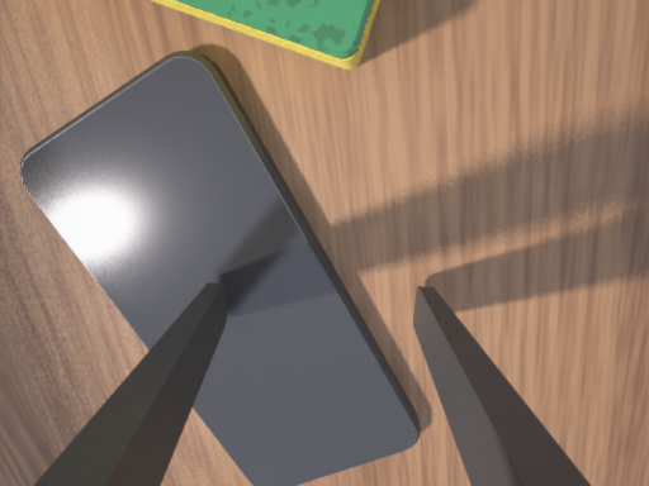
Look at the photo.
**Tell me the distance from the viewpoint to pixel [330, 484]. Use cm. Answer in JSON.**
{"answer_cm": 16.9}

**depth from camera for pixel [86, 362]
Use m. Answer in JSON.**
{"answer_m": 0.158}

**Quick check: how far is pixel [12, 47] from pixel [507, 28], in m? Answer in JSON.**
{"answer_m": 0.143}

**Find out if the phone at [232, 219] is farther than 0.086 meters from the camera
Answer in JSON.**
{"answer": true}

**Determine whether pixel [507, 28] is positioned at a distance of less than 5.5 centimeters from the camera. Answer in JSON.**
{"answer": false}

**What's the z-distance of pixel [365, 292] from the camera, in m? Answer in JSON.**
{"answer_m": 0.136}

